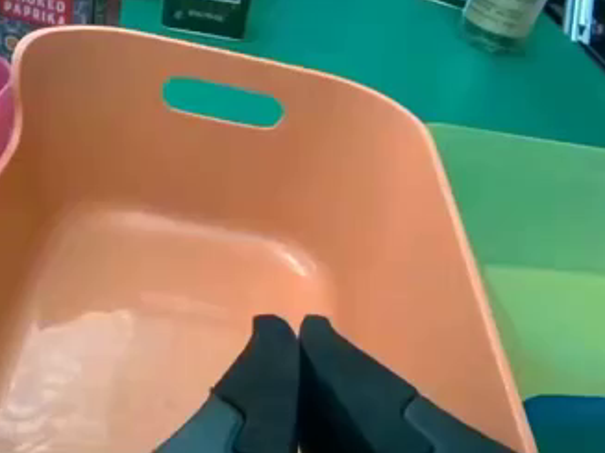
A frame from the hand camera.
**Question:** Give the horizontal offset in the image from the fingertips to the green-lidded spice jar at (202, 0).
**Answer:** Estimate: 3.4 centimetres left.

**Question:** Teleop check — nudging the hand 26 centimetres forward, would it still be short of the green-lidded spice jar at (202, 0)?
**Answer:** Yes.

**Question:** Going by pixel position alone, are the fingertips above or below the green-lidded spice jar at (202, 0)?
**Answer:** The fingertips appear below the green-lidded spice jar at (202, 0) in the image.

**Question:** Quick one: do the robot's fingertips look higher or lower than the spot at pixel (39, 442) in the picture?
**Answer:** In the picture, the robot's fingertips appear higher than the spot at pixel (39, 442).

